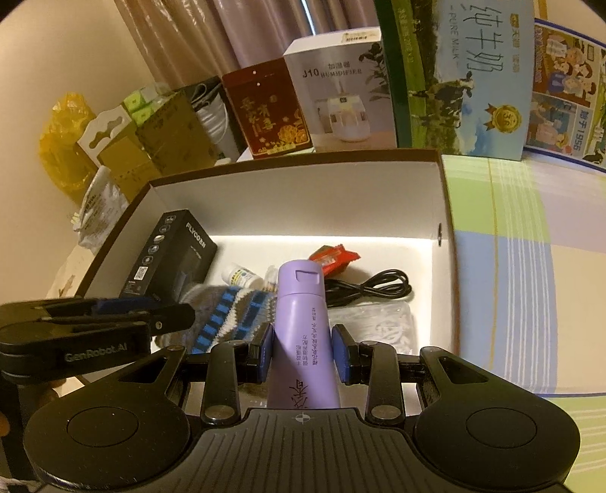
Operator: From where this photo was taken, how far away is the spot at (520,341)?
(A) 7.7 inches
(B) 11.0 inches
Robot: A
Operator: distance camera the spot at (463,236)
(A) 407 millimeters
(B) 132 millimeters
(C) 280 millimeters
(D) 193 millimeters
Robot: C
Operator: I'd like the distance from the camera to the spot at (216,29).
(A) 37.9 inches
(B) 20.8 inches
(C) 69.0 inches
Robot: A
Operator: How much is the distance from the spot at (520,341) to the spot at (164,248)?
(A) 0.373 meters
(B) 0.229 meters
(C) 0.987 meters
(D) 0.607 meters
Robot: A
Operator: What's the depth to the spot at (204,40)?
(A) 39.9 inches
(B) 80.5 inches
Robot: A
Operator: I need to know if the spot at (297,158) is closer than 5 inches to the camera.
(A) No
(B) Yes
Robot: A
